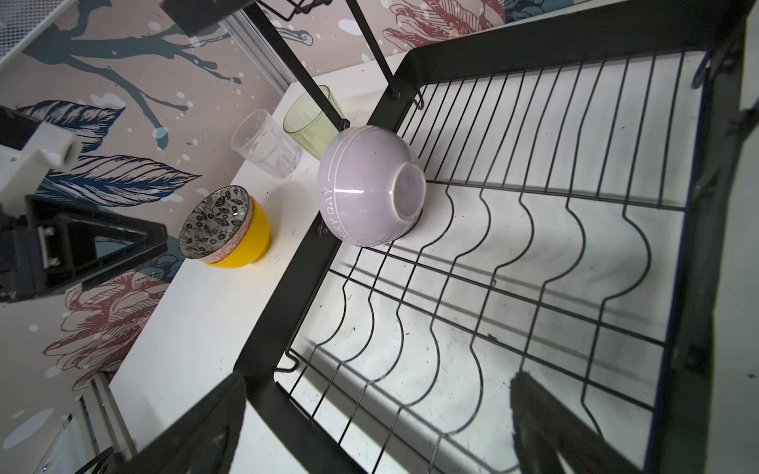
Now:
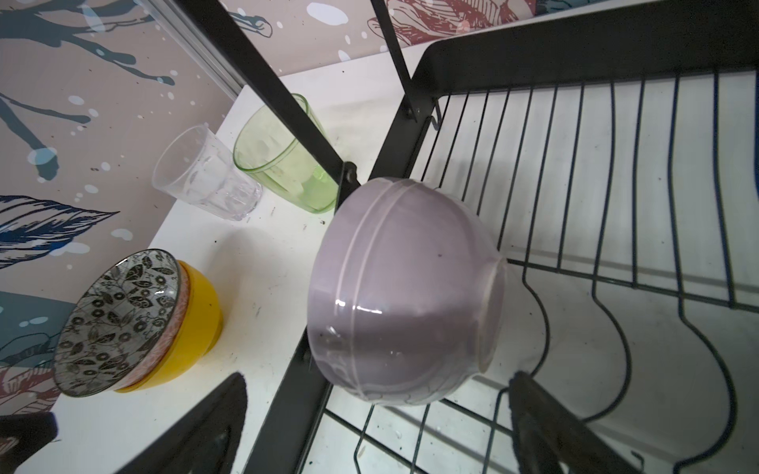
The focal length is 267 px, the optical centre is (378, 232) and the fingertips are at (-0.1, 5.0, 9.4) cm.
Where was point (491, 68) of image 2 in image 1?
[451, 64]
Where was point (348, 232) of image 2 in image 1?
[332, 152]
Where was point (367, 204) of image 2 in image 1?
[343, 136]
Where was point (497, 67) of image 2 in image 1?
[455, 63]
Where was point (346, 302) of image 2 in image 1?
[331, 188]
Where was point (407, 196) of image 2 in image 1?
[367, 131]
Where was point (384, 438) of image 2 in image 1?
[360, 278]
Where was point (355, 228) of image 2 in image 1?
[335, 149]
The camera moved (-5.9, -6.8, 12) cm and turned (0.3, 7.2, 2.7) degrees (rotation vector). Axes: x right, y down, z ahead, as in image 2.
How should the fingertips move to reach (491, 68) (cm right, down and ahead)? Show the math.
Match in image 1: (451, 64)
Lens distortion: small
Corrected for the turn = (451, 64) rotated by (-0.3, -7.2, -2.7) degrees = (408, 68)
Parallax in x = 408 - 491 = -83 px
Pixels from centre = 408 - 378 = 30 px
Depth = (focal length * move right - pixels from centre * move ahead) / parallax = (267 * (-5.9) - 30 * 12) / (-83) = (-1575.3 - 360) / (-83) = -1935.3 / (-83) = 23.3 cm
Right of the camera ~ 9.9 cm
Down from the camera ~ -13.5 cm
From the fingertips = (right, down, depth) - fingertips = (9.9, -13.5, 23.3) - (-0.1, 5.0, 9.4) = (10.0, -18.5, 13.9) cm
If I closed now, would that point be between the fingertips? no
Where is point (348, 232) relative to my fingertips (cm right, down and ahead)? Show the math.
Match in image 1: (332, 152)
Lens distortion: small, but non-square pixels can throw off triangulation
Depth by eye ~ 11.3 cm
Right of the camera = (x - centre x) * depth / focal length = (348 - 378) * 11.3 / 267 = -1.3 cm
Down from the camera = (y - centre y) * depth / focal length = (232 - 232) * 11.3 / 267 = 0.0 cm
From the fingertips = (right, down, depth) - fingertips = (-1.3, 0.0, 11.3) - (-0.1, 5.0, 9.4) = (-1.2, -5.0, 1.9) cm
If I closed now, would that point be between the fingertips? no
